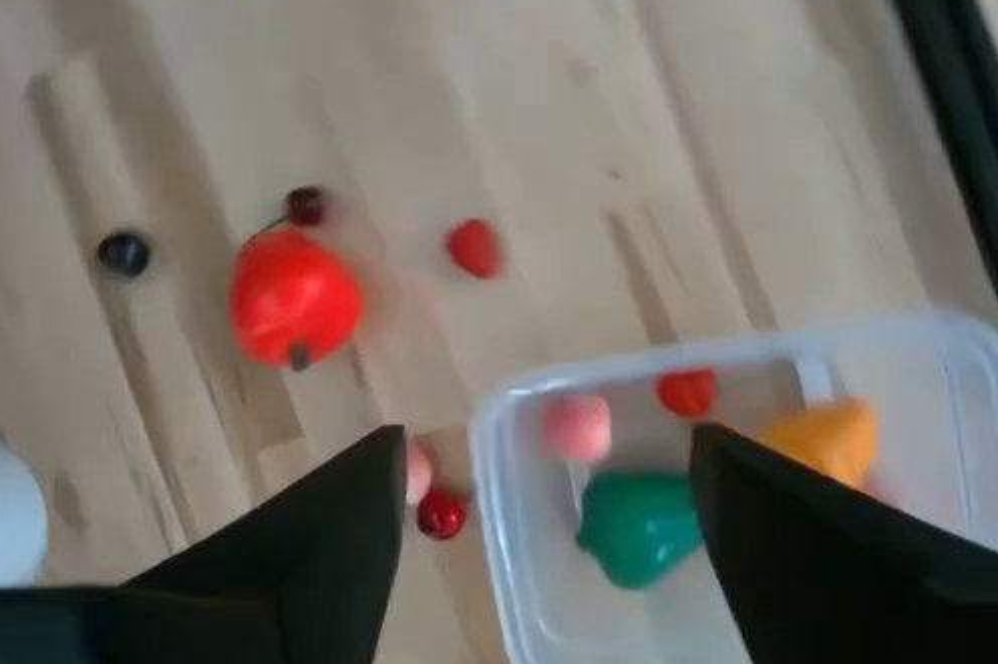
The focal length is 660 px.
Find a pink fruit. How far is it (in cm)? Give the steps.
Location: (578, 419)
Edge pixels: (542, 428), (610, 428)
Size in pixels = 610 - 542 = 68 px
True size ~ 2.9 cm
Depth = focal length * true size / size in pixels = 660 * 2.9 / 68 = 28.1 cm
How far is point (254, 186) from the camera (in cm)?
33.0
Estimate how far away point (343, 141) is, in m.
0.320
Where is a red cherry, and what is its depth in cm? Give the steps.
Location: (439, 510)
Edge pixels: (419, 504), (464, 526)
Size in pixels = sqrt((464 - 419)**2 + (526 - 504)**2) = 50 px
True size ~ 2.4 cm
Depth = focal length * true size / size in pixels = 660 * 2.4 / 50 = 31.7 cm
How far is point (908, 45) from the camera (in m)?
0.270
